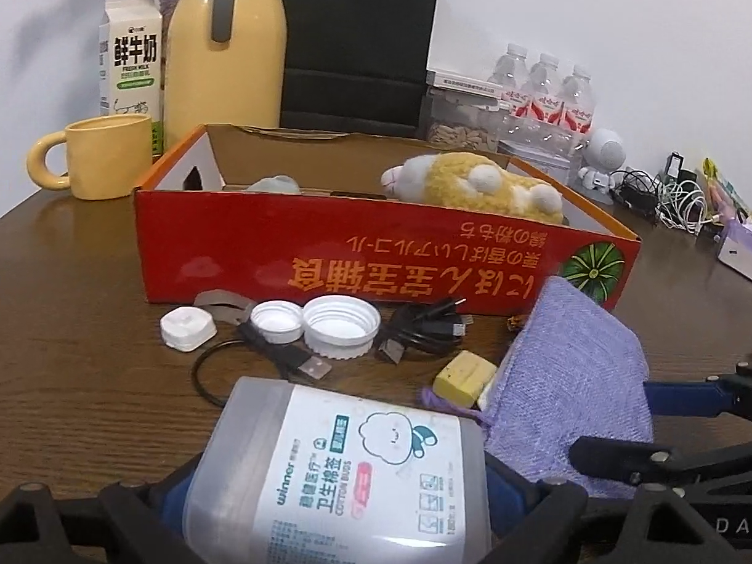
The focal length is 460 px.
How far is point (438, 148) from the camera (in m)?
0.434
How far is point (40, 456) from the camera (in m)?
0.160
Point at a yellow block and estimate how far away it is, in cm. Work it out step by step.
Position in the image: (465, 374)
Opposite edges: (444, 366), (483, 391)
Span in the image = √((483 − 444)² + (391 − 366)²) = 46 px
Real span ≈ 2.2 cm
Distance from the camera = focal length × real span ÷ span in the image = 460 × 2.2 ÷ 46 = 22.0 cm
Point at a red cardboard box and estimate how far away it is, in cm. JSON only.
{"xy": [348, 266], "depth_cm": 25.6}
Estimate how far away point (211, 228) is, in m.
0.232
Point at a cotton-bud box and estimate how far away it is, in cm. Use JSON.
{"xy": [348, 482], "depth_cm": 11.7}
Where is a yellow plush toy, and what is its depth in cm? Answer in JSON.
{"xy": [477, 186], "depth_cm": 26.5}
